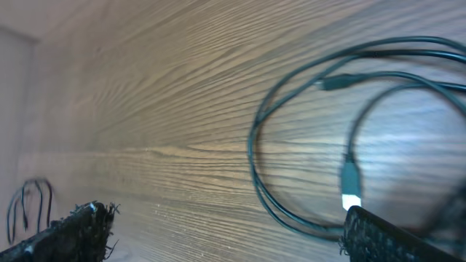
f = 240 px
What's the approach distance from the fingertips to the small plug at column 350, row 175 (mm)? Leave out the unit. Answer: 90
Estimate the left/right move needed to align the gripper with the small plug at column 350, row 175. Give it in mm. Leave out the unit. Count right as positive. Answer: 98
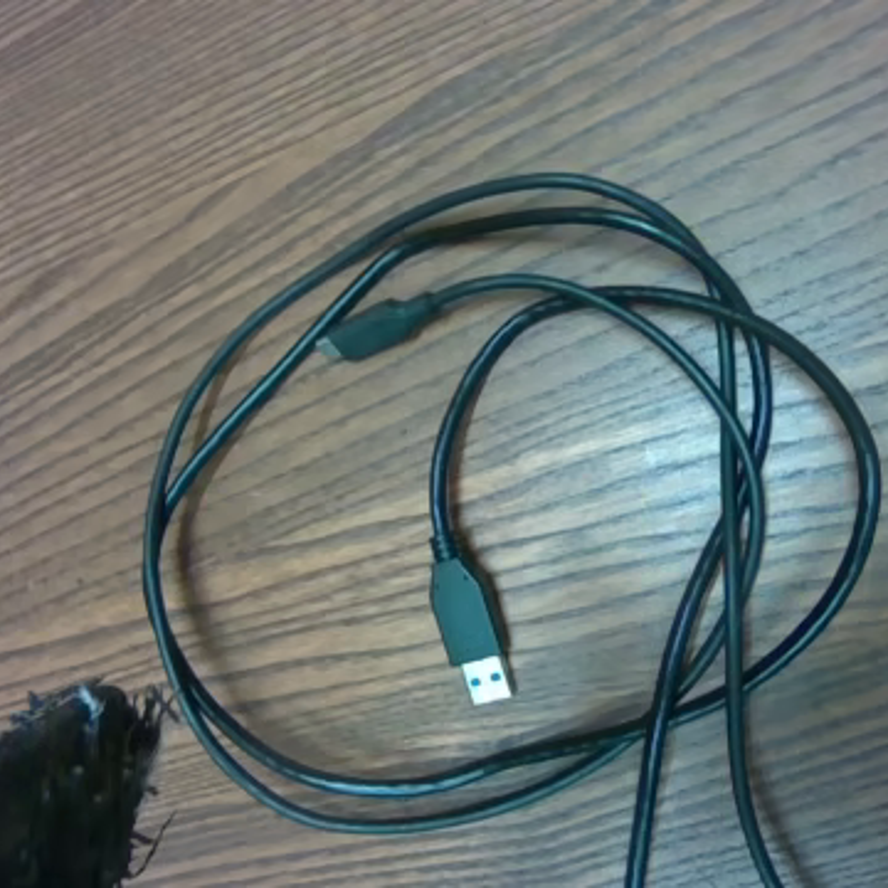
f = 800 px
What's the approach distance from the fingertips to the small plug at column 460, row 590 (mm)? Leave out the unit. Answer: 109
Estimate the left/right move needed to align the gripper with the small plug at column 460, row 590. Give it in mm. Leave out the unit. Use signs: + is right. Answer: -27
